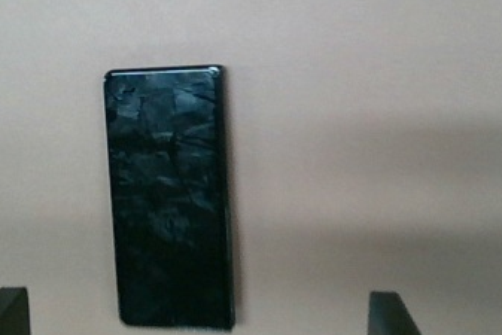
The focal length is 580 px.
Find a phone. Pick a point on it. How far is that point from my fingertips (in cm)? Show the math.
Where the fingertips would meet: pixel (204, 305), depth ≈ 16.4 cm
Phone: pixel (164, 112), depth ≈ 33.8 cm
Ahead = object depth − fingertip depth = 33.8 − 16.4 = 17.4 cm
Right of the fingertips ≈ -3.5 cm
Down from the fingertips ≈ -5.0 cm
Straight-line distance = √(ahead² + right² + down²) = √(17.4² + (-3.5)² + (-5.0)²) = 18.4 cm
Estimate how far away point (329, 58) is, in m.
0.33
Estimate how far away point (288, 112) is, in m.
0.33
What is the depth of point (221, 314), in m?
0.34
